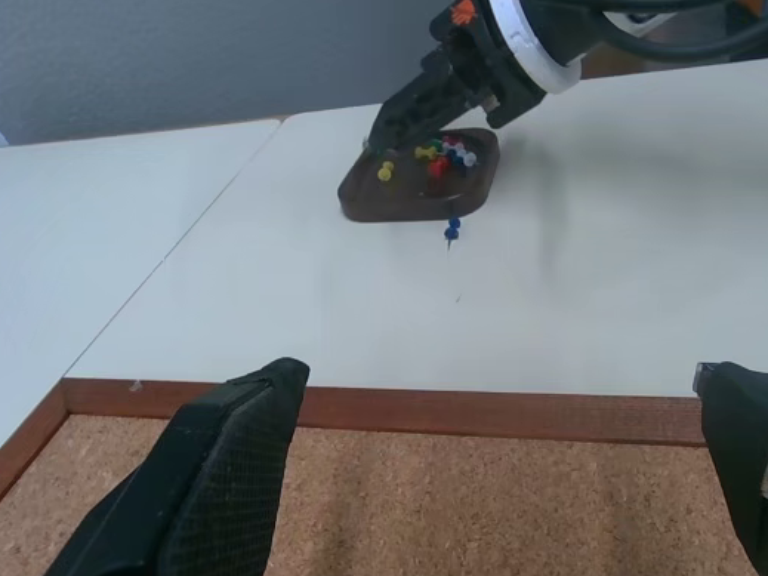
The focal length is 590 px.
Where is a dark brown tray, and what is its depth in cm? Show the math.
Pixel: (370, 199)
Edges: (340, 196), (496, 165)
Span in the image = sqrt((496 - 340)^2 + (196 - 165)^2) = 159 px
Actual span: about 10.2 cm
Distance from the camera = focal length * actual span / span in the image = 590 * 10.2 / 159 = 37.8 cm
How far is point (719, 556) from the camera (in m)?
0.17
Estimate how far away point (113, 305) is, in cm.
35.8
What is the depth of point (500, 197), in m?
0.36
